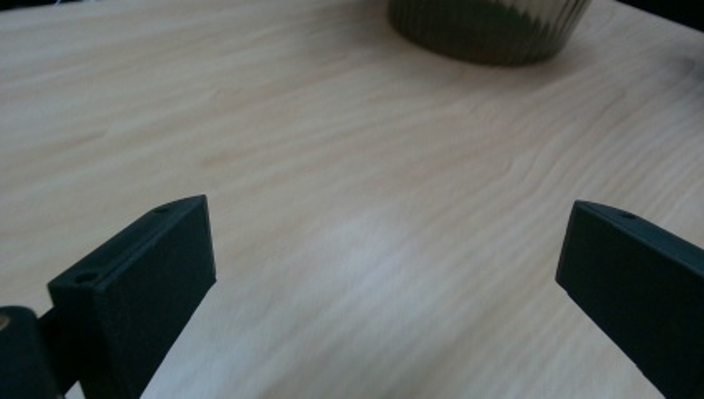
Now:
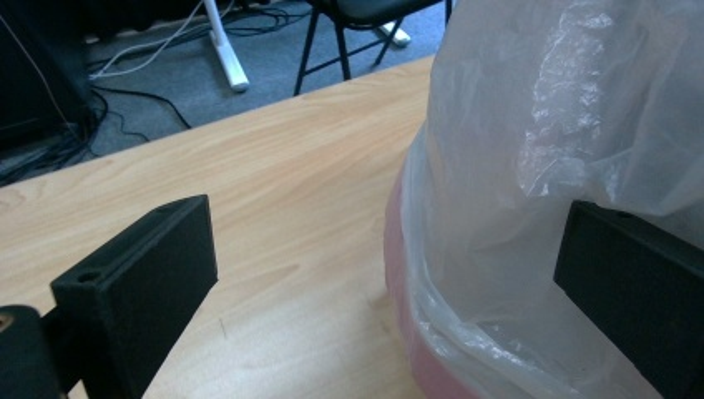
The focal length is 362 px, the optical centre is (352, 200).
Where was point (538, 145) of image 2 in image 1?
out of view
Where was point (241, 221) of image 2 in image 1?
[30, 97]
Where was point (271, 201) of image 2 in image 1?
[80, 79]
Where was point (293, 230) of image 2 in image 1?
[105, 103]
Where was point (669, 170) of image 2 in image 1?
out of view
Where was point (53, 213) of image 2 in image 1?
out of view
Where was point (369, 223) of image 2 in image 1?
[208, 94]
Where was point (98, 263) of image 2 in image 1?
on the gripper
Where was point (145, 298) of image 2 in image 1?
on the gripper
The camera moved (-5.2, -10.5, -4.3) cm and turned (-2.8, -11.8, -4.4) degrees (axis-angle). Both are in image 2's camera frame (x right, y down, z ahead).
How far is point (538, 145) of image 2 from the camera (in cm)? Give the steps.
In image 1: out of view, so can't triangulate
Depth by eye ≈ 9.0 cm
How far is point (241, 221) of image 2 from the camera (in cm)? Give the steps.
In image 1: (30, 97)
Lens distortion: small
Corrected for the turn = (30, 97) rotated by (2.8, 11.8, 4.4) degrees = (148, 74)
Shift in y = 74 - 221 = -147 px
Pixels from centre = 74 - 200 = -126 px
Depth = (focal length · move down - pixels from centre · move ahead) / shift = (362 · (-10.5) - (-126) · (-4.3)) / (-147) = (-3801 - 541.8) / (-147) = -4342.8 / (-147) = 29.5 cm
